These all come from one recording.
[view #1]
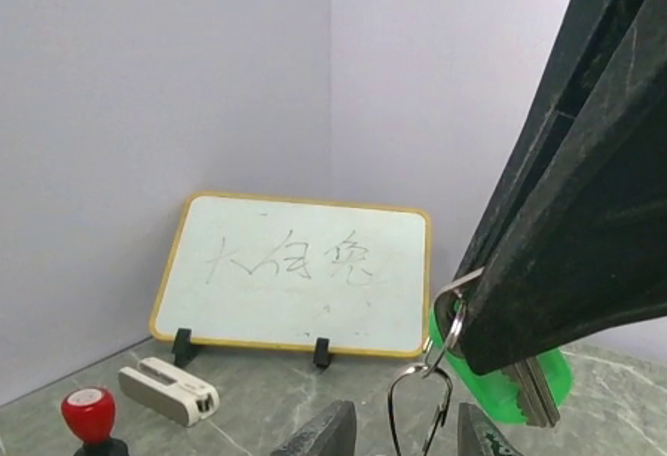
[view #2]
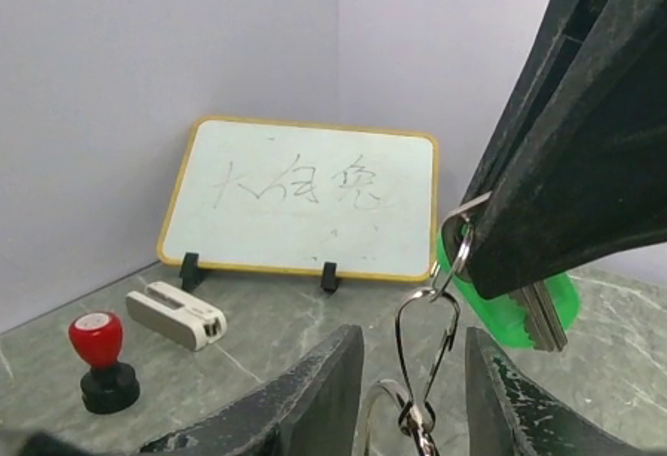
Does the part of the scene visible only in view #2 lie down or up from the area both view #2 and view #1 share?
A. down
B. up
A
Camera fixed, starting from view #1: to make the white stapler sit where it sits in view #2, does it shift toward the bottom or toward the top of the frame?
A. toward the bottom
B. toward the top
B
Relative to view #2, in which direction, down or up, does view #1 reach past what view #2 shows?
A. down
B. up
B
